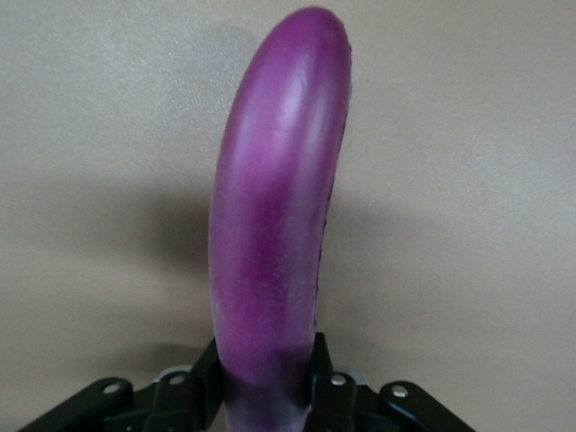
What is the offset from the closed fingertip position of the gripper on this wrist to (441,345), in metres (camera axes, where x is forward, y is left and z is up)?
(0.013, -0.087, -0.002)

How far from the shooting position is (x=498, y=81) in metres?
0.15

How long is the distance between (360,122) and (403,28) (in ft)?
0.14

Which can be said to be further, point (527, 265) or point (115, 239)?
point (527, 265)

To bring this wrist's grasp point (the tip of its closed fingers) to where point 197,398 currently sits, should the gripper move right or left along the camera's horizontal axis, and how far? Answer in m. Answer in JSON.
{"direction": "left", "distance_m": 0.020}

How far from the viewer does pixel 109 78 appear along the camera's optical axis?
125 mm

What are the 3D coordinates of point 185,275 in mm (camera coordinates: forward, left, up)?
(144, 43, -23)

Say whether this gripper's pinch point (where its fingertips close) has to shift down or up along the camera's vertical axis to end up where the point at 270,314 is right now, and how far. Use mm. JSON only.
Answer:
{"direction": "up", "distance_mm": 33}

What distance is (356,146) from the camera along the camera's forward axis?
148 mm

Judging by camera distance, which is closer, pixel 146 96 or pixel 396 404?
pixel 396 404

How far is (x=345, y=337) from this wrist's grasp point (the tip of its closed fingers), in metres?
0.04

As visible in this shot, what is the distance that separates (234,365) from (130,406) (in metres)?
0.03

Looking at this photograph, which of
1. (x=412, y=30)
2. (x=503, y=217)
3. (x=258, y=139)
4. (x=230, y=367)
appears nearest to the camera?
(x=258, y=139)

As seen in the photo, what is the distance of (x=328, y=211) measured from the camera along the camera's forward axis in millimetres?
153

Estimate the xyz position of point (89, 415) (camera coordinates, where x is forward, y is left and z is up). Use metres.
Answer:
(0.097, 0.057, -0.055)

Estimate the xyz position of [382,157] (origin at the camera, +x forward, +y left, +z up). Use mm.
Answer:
(151, -40, 27)

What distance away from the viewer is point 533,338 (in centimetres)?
19.0

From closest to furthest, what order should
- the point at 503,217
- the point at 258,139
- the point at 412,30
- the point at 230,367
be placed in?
the point at 258,139 < the point at 230,367 < the point at 412,30 < the point at 503,217

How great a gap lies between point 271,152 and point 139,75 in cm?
7.0

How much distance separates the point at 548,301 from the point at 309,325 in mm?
150

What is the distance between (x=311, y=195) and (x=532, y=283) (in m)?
0.15

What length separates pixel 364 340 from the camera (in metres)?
0.17

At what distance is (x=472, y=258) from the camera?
0.17m

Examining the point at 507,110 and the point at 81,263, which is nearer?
the point at 81,263

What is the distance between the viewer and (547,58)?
156mm

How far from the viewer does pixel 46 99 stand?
123 millimetres

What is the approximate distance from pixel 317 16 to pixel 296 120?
0.03 m
